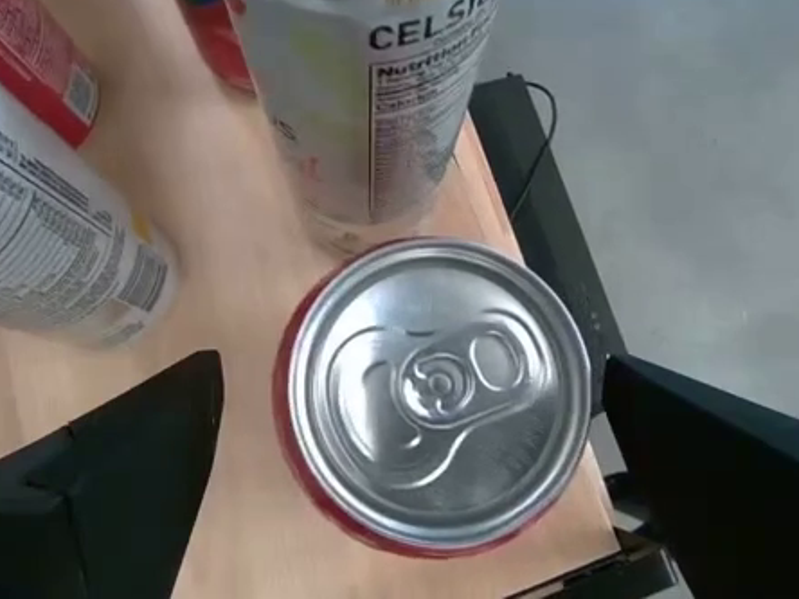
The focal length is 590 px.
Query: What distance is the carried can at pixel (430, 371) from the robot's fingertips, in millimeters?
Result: Close to 4 millimeters.
